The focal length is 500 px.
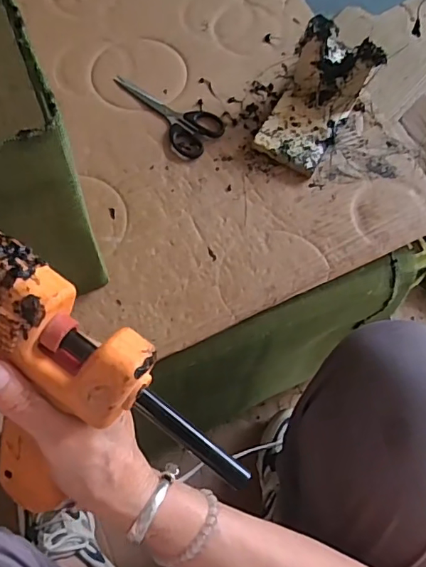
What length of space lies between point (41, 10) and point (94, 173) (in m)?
0.27

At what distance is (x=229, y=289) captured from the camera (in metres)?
0.53

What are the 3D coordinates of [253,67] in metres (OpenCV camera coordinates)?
(0.052, -0.278, 0.645)

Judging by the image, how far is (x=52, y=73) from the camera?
0.63 meters

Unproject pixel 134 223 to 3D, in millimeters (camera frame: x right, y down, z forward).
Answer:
(-87, -66, 553)

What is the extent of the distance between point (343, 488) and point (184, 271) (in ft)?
0.86

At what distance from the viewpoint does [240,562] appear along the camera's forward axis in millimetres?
297

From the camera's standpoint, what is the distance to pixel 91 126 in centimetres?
59.9

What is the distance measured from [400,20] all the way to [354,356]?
1.06 m

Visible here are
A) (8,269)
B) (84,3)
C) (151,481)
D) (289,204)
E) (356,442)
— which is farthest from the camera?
(84,3)

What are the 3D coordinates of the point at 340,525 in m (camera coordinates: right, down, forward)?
(0.097, 0.185, 0.382)

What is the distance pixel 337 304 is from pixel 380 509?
10.53 inches

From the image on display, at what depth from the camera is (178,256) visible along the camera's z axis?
540mm

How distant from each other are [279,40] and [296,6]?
0.08 m

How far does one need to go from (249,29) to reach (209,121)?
0.16 meters

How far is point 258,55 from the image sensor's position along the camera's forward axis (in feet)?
2.14

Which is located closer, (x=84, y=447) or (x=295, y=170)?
(x=84, y=447)

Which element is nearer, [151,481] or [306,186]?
[151,481]

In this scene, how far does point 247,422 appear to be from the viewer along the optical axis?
80.8 centimetres

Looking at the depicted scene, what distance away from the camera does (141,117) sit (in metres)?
0.61

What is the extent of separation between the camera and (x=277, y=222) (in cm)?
55.9

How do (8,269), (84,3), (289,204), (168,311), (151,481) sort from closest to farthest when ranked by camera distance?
1. (8,269)
2. (151,481)
3. (168,311)
4. (289,204)
5. (84,3)

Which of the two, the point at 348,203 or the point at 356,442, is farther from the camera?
the point at 348,203
